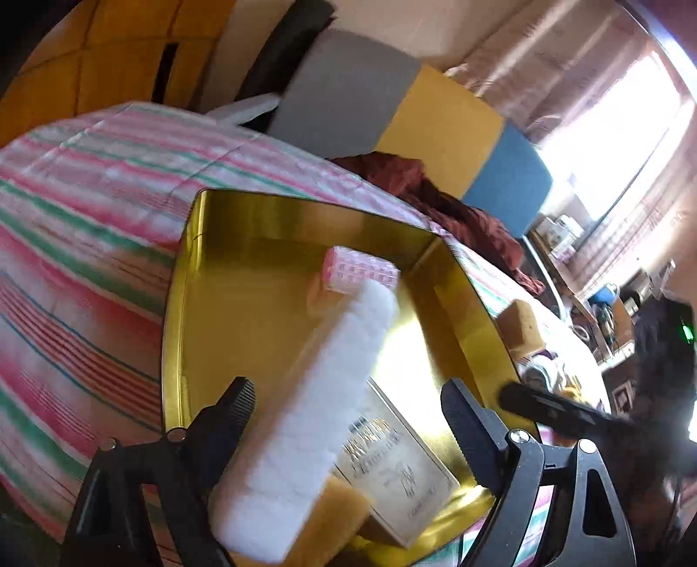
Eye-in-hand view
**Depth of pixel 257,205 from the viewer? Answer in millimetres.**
214 millimetres, roughly.

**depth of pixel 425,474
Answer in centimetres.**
Its depth is about 11.5 centimetres.

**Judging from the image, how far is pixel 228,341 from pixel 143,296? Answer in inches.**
Looks like 3.2 inches.

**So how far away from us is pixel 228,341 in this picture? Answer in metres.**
Its depth is about 0.175 metres.

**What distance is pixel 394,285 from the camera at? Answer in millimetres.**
Pixel 394,285 sits about 245 millimetres away.

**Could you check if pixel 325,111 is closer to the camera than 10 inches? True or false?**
False.

